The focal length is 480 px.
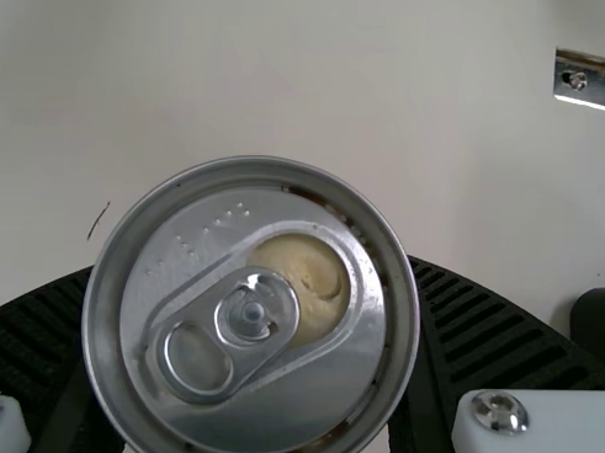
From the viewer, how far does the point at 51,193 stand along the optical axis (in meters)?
0.26

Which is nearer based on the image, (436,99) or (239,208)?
(239,208)

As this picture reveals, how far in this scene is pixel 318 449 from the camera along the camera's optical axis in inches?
3.27

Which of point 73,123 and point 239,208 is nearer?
point 239,208

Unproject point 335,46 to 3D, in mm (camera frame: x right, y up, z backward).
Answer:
(21, 112, -297)

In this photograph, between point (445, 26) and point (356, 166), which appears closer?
point (356, 166)

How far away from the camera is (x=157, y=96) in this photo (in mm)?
277

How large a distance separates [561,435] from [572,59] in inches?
12.23

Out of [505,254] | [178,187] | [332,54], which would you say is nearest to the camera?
[178,187]

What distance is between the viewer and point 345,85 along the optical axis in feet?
0.95

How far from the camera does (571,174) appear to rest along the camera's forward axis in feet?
0.92

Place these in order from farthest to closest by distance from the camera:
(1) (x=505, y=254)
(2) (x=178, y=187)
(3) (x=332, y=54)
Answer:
1. (3) (x=332, y=54)
2. (1) (x=505, y=254)
3. (2) (x=178, y=187)

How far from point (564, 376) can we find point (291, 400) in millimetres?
46

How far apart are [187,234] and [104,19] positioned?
0.26 m

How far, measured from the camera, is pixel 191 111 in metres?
0.28

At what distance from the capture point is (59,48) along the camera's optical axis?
11.14 inches

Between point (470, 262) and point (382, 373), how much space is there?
0.19 metres

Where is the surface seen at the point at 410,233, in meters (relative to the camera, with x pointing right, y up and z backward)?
(0.059, -0.004, -0.263)

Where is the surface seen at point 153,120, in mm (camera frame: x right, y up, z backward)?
(-85, 61, -272)

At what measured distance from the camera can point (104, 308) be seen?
0.287ft

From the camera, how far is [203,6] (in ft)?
0.98

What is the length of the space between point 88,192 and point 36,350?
18.6 cm
